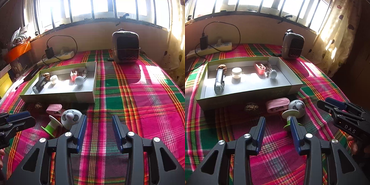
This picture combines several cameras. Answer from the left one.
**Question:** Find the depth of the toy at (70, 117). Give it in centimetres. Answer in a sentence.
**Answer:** The distance between the lens and the toy at (70, 117) is 15 centimetres.

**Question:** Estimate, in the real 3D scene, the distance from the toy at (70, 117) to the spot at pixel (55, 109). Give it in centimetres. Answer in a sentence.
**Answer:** From the toy at (70, 117) to the spot at pixel (55, 109) it is 4 centimetres.

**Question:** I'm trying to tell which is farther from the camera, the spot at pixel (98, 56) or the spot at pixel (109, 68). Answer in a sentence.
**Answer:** In this photo, of the spot at pixel (98, 56) and the spot at pixel (109, 68), the more distant one is the spot at pixel (98, 56).

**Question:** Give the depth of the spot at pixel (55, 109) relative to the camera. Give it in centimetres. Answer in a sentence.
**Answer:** The spot at pixel (55, 109) is at a depth of 17 centimetres.

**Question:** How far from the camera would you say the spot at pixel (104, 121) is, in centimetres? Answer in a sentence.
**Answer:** From the lens, the spot at pixel (104, 121) is about 16 centimetres away.

